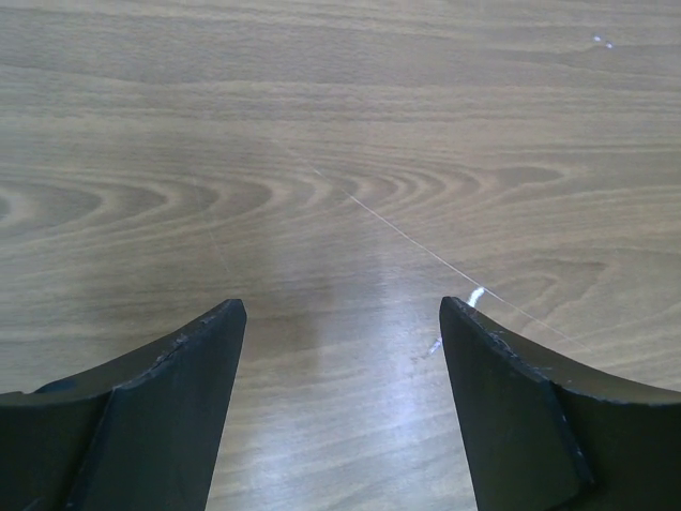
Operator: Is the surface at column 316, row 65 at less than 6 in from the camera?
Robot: No.
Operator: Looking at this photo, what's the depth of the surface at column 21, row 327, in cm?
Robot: Its depth is about 17.7 cm.
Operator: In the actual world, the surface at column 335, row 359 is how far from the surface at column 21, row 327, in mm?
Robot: I get 139 mm.
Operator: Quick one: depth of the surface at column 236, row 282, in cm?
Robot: About 20.1 cm from the camera.
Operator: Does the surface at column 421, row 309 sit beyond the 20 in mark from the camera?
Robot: No.
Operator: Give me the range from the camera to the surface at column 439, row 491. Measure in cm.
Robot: The camera is 21.7 cm from the surface at column 439, row 491.
